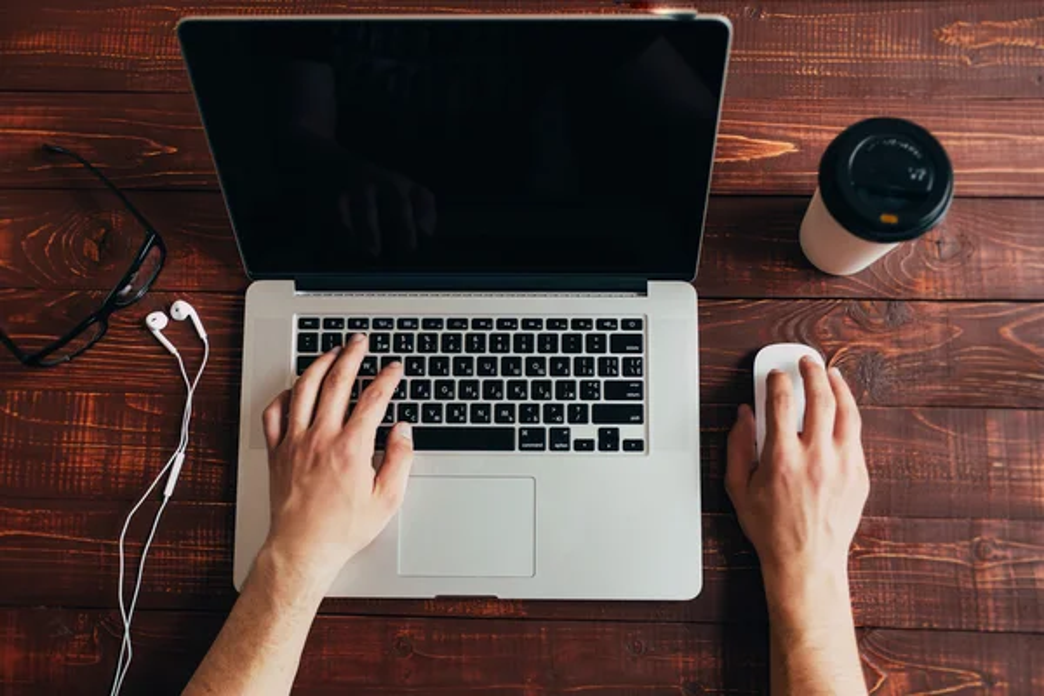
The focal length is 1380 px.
Depth of the laptop keyboard from the viewer? Round it. Don't use digits. -> one hundred four centimetres
Measure the straight-line distance from the laptop keyboard near (501, 378) to the laptop near (481, 277). Round it. Don't use digits. -> eight centimetres
What's the distance to the laptop screen near (461, 143) from the camera position? Round it. Don't use digits. -> ninety-six centimetres
At what distance from the camera does the white computer mouse near (787, 366) appear? Round it. Don't use digits. -> one hundred six centimetres
What depth would a depth sensor at the camera report for the laptop? Round it. Don't use digits. -> one hundred five centimetres
